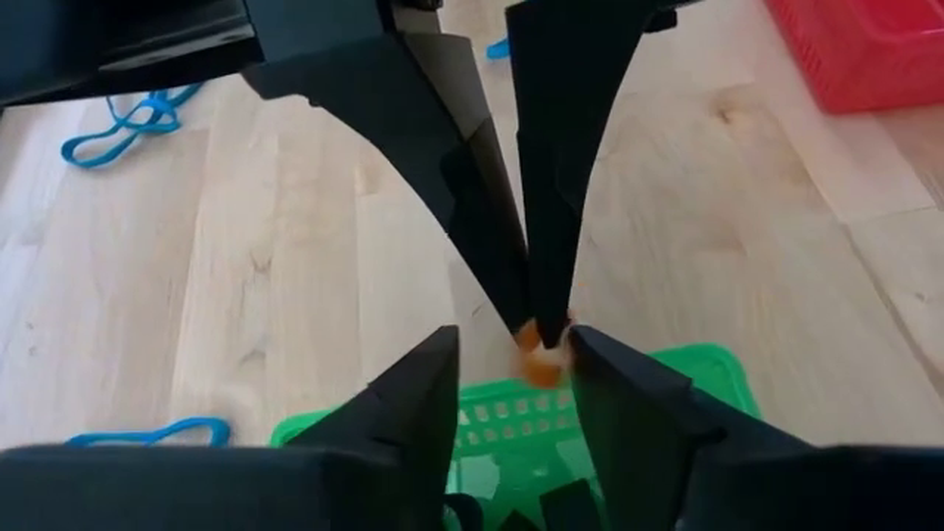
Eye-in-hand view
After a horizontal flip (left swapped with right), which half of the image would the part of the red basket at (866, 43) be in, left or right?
left
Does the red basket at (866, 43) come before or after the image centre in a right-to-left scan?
before
